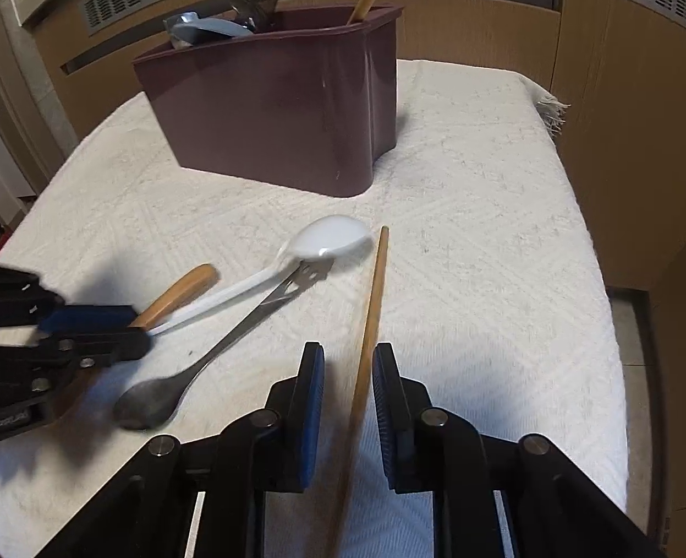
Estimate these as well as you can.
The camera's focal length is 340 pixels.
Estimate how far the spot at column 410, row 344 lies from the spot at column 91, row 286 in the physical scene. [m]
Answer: 0.210
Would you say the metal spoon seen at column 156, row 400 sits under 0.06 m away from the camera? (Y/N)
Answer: N
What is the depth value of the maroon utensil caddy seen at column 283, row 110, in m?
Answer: 0.167
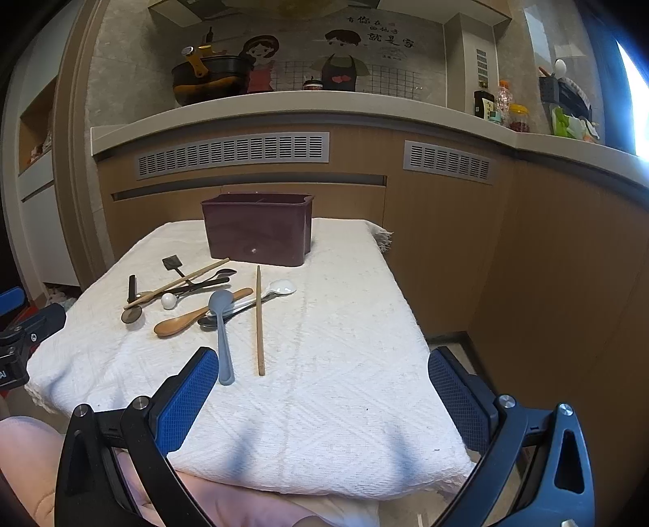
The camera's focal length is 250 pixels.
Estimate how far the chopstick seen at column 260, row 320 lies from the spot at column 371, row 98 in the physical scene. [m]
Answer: 0.546
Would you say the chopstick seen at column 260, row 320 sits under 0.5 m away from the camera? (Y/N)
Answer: Y
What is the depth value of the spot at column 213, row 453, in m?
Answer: 0.140
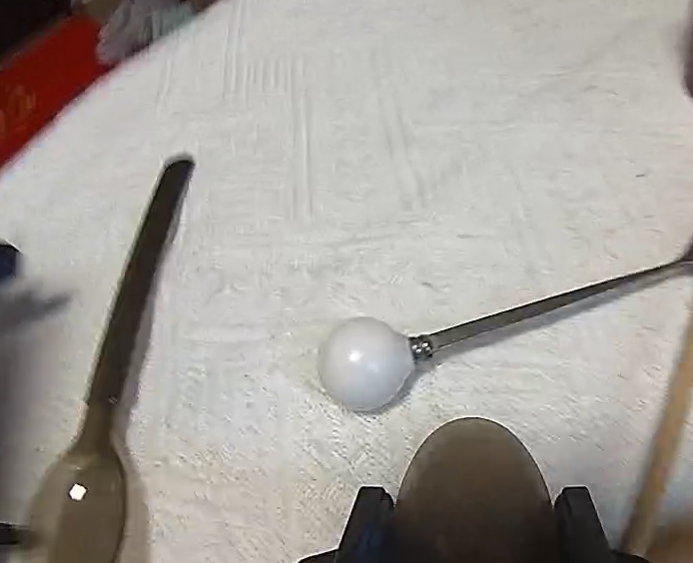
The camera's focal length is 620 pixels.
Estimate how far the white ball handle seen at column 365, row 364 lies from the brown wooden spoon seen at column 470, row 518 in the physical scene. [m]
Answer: 0.049
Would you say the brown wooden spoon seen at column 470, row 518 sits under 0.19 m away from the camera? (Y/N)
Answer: Y
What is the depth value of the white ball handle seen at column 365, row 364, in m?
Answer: 0.144
